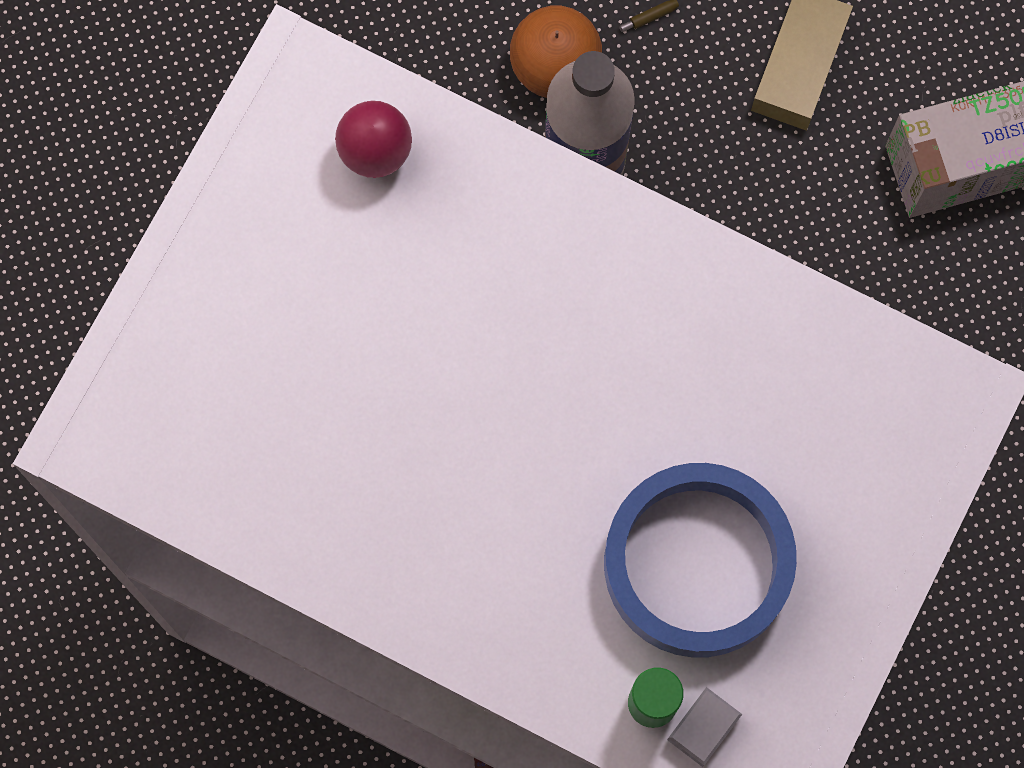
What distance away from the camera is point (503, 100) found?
2.033 metres

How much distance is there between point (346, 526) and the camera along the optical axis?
130.9cm

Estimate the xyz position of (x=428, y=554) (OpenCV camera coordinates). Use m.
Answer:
(-0.042, 0.086, 1.306)

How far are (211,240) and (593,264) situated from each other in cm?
20.0

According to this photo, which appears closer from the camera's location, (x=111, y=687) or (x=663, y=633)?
(x=663, y=633)

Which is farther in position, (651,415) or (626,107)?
(626,107)

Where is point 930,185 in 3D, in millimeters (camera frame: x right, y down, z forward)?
(315, -150, 1940)

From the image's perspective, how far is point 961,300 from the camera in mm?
1997

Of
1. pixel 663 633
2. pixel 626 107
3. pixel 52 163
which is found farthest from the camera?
pixel 52 163

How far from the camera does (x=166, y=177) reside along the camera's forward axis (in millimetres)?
2017

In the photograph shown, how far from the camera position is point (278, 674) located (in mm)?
1912

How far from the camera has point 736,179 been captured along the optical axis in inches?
79.49

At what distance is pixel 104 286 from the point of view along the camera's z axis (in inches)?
78.60

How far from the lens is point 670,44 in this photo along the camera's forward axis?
2.045m

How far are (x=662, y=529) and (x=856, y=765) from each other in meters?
0.665

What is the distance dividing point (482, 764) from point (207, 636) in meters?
0.236

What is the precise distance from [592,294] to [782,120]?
72.8 cm
